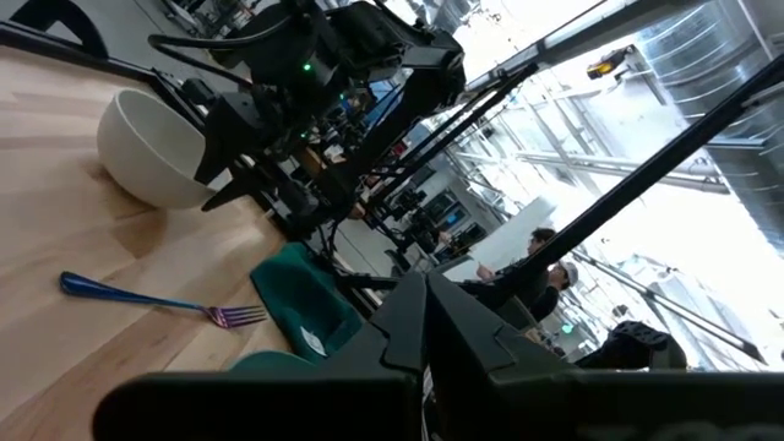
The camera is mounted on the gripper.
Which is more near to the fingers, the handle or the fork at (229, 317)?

Looks like the handle.

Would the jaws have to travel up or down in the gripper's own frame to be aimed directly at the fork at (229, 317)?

You'd move down.

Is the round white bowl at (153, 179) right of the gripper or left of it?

Left, that's it.

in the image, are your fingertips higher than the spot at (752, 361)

Yes.

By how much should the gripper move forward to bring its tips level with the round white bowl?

29.7 centimetres along the approach axis.

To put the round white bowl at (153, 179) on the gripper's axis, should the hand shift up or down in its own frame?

You'd move down.

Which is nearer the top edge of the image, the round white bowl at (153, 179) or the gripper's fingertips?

The round white bowl at (153, 179) is nearer the top of the image than the gripper's fingertips.

